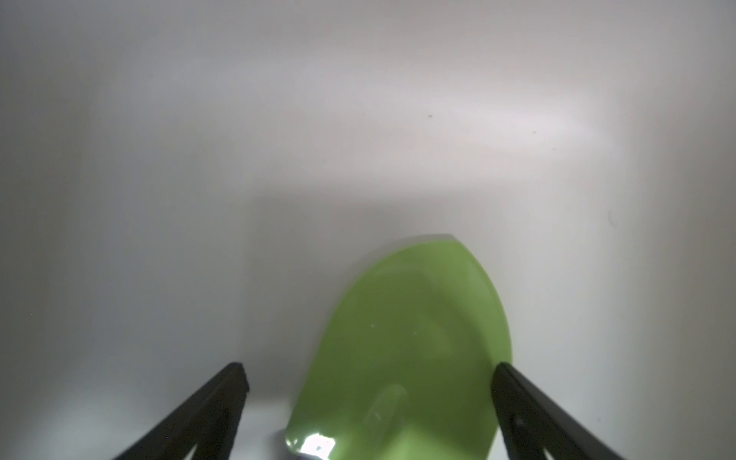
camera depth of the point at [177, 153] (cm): 10.8
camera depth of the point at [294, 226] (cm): 10.9
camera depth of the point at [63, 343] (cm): 10.4
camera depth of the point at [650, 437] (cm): 10.9
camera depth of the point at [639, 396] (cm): 11.0
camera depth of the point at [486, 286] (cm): 10.7
